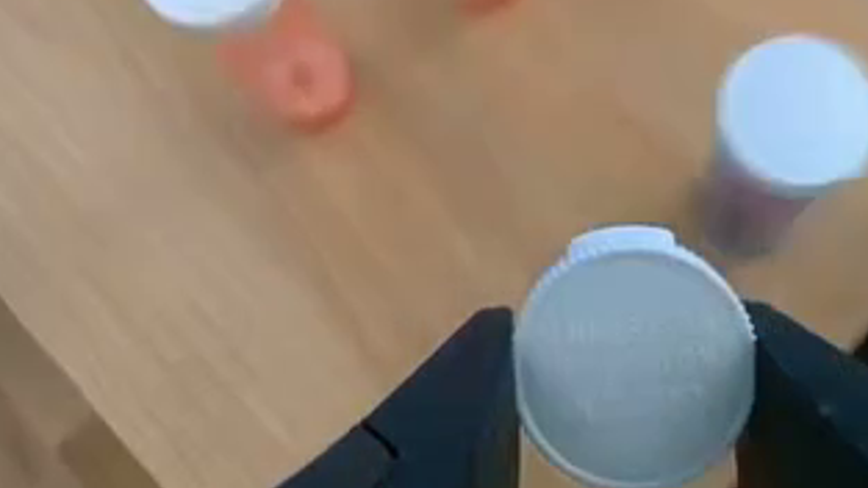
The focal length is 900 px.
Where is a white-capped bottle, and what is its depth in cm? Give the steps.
Location: (630, 359)
Edges: (514, 357), (755, 357)
Size in the image = 755 − 514 = 241 px
Actual size ≈ 2.5 cm
Distance from the camera = focal length × actual size / size in the image = 900 × 2.5 / 241 = 9.3 cm
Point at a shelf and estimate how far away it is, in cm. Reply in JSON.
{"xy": [4, 217], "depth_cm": 21.3}
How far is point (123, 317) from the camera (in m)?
0.206
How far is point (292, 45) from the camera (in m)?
0.186
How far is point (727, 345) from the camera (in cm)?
9.2
